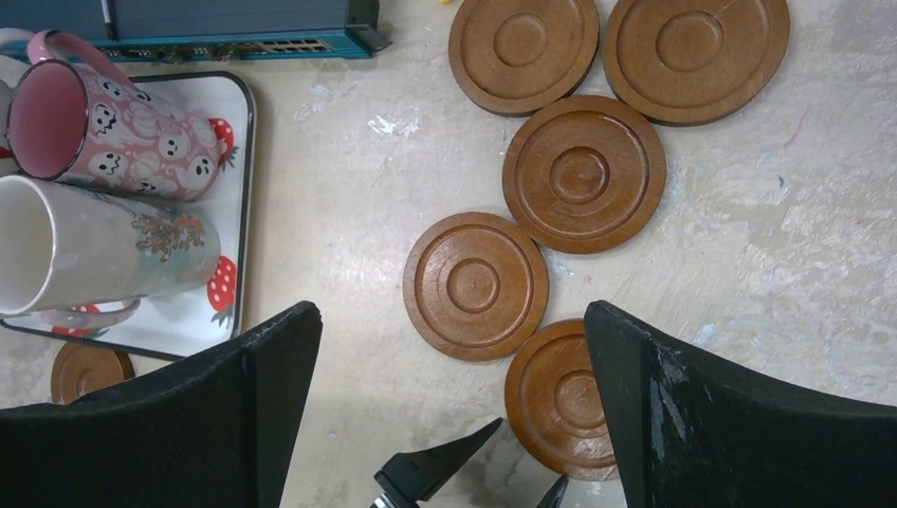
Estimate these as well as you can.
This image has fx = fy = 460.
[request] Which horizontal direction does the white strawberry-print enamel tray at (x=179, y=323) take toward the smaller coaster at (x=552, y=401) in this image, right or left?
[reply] right
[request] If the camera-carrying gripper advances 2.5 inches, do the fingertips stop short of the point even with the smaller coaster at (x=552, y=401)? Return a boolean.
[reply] false
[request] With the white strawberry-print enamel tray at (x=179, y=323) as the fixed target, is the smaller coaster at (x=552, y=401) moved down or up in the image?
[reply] up
